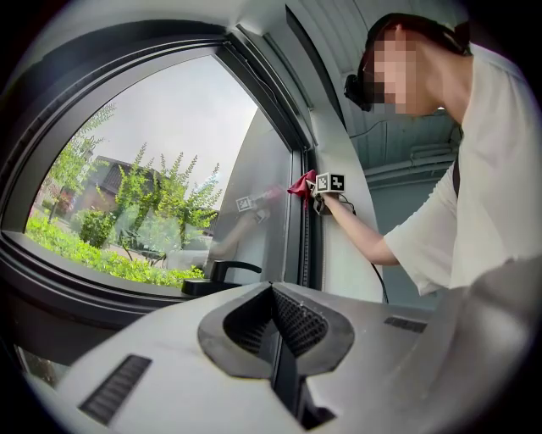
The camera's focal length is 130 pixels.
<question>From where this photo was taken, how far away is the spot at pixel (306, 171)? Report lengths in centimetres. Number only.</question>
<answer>61.9</answer>
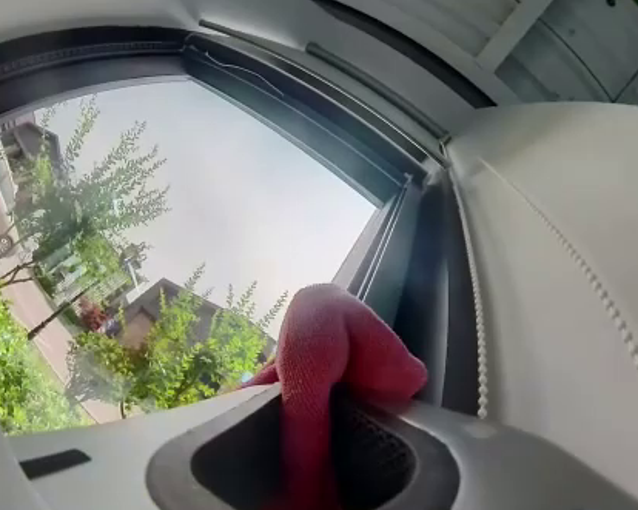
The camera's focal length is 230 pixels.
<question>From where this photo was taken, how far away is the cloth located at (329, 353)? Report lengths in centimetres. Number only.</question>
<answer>9.0</answer>
